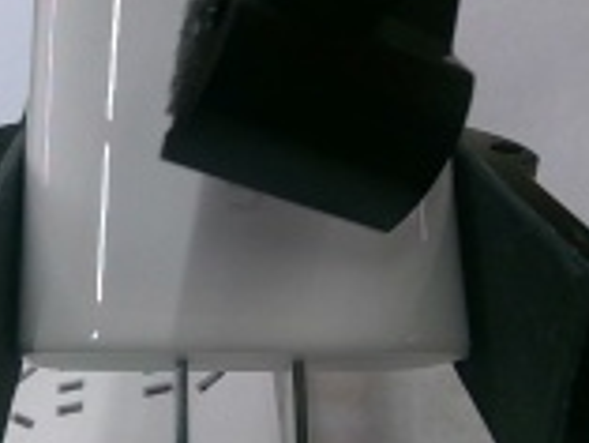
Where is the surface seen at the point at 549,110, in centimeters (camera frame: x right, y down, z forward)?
(7.5, -3.4, 25.8)

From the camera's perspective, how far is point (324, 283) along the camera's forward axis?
9.5 centimetres

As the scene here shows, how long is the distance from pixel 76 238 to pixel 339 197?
0.031 meters

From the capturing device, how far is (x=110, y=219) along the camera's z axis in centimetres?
9.2

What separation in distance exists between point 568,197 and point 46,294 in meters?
0.183

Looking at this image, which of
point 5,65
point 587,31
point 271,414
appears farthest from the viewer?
point 5,65

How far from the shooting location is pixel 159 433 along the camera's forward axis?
0.199 m

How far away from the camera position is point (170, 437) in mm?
198

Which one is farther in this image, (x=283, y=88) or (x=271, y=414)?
(x=271, y=414)

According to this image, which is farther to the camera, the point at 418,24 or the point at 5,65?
the point at 5,65

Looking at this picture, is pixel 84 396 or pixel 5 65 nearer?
pixel 84 396

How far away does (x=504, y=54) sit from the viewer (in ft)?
0.904

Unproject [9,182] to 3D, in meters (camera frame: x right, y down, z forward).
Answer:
(-0.032, -0.004, 0.089)

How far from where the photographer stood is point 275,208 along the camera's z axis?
0.095m

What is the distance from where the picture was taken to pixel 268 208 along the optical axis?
9.5cm

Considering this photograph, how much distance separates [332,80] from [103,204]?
0.032 meters

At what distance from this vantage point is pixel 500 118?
0.261 meters

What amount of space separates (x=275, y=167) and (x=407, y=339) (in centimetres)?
2.8

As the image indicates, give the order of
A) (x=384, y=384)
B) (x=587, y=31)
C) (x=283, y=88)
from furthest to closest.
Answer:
1. (x=587, y=31)
2. (x=384, y=384)
3. (x=283, y=88)

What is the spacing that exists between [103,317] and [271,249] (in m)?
0.021

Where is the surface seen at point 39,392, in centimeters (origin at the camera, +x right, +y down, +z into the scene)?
(-6.9, 4.6, 21.5)

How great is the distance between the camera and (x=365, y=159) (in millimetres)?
80
